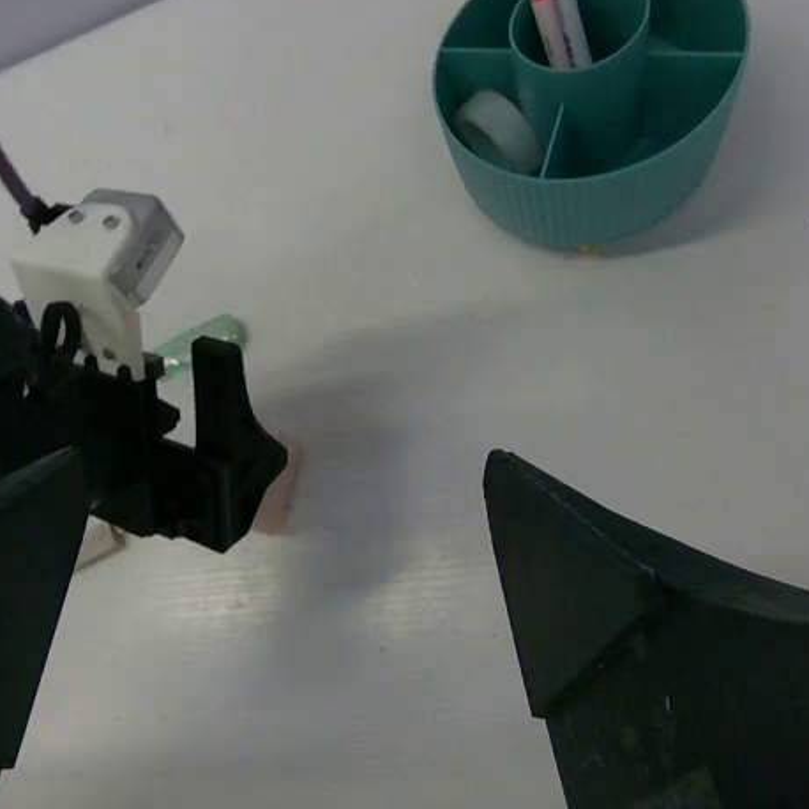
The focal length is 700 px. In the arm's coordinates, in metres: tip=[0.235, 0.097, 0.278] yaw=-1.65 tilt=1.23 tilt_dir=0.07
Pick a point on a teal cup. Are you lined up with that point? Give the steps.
Teal cup: pixel (590, 103)
Spot straight below the gripper: (491, 558)
Offset right in the picture ≈ 0.080 m
Offset up in the picture ≈ 0.209 m
Picture right, in the arm's axes = (cos(yaw), sin(yaw)) = (cos(-1.65), sin(-1.65)) = (-0.079, -0.997)
Picture up, in the arm's axes = (-sin(yaw), cos(yaw)) = (0.997, -0.079)
Move = offset right × picture right + offset up × picture up = 0.080 × (-0.079, -0.997) + 0.209 × (0.997, -0.079) = (0.202, -0.096) m
New position = tip + move = (0.235, 0.097) + (0.202, -0.096) = (0.437, 0.001) m
Length of the move = √(0.202² + (-0.096)²) = 0.224 m
Lined up (within 0.02 m)? 0.224 ≥ 0.02, so no
